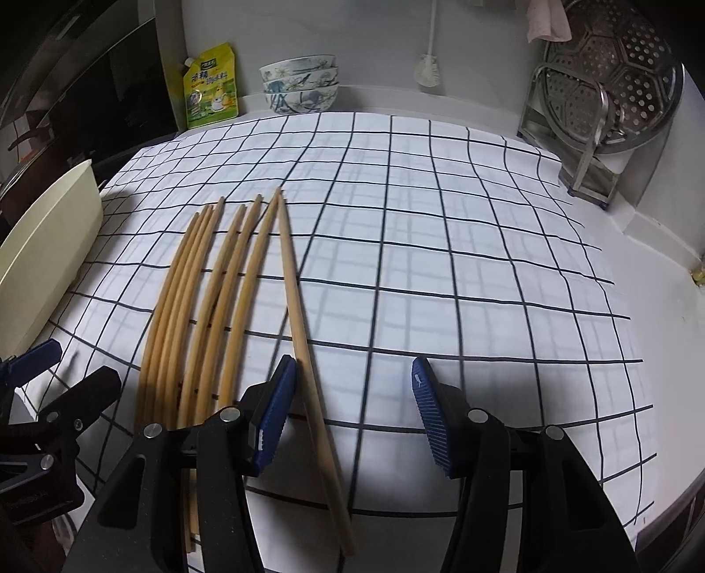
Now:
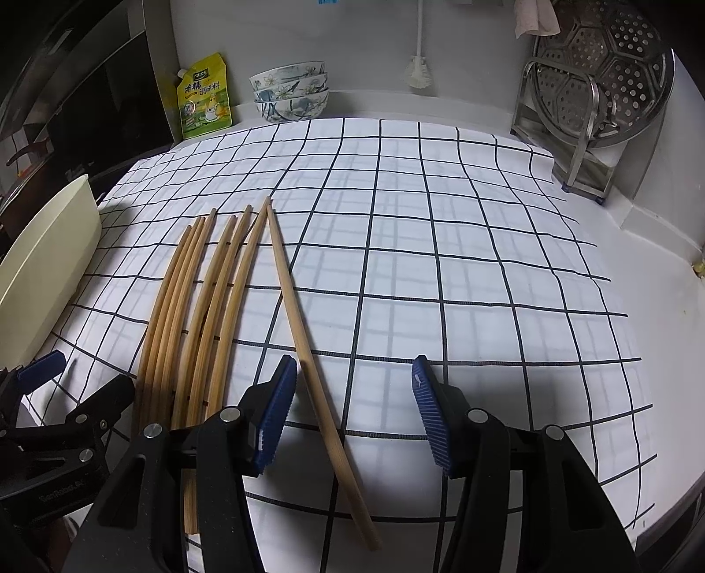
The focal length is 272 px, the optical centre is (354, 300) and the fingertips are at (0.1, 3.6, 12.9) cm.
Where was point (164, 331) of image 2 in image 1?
[170, 320]
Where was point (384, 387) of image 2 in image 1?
[402, 381]
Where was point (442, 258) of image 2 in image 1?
[456, 255]
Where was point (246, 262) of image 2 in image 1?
[257, 252]
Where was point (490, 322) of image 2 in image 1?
[503, 319]
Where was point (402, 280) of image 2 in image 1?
[417, 275]
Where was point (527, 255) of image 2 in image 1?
[536, 255]
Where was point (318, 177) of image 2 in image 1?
[329, 169]
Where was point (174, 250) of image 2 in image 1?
[181, 237]
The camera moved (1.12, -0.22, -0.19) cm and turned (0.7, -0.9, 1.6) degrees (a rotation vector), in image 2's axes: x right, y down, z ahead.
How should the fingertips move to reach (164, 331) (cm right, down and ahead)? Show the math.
In image 1: (170, 320)
Lens distortion: too large to triangulate
Depth: about 13.7 cm
Right of the camera: about -11.8 cm
Down from the camera: about 1.9 cm
Offset = (right, down, depth) - fingertips = (-11.8, 1.9, 13.7) - (0.1, 3.6, 12.9) = (-11.9, -1.7, 0.8) cm
Between the fingers? no
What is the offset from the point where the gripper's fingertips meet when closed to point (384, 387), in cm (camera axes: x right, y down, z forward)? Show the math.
In image 1: (402, 381)
Lens distortion: small
Without the rotation = (402, 381) rotated by (-0.7, 0.9, -1.6) degrees = (409, 383)
Parallax in x = 409 - 384 = 25 px
Pixels from centre = 409 - 354 = 55 px
Depth = (focal length * move right - pixels from centre * move ahead) / parallax = (272 * 1.12 - 55 * (-0.19)) / 25 = (304.64 - (-10.45)) / 25 = 315.09 / 25 = 12.6 cm
Right of the camera: about 1.5 cm
Down from the camera: about 4.2 cm
Offset = (right, down, depth) - fingertips = (1.5, 4.2, 12.6) - (0.1, 3.6, 12.9) = (1.4, 0.6, -0.3) cm
Between the fingers? yes
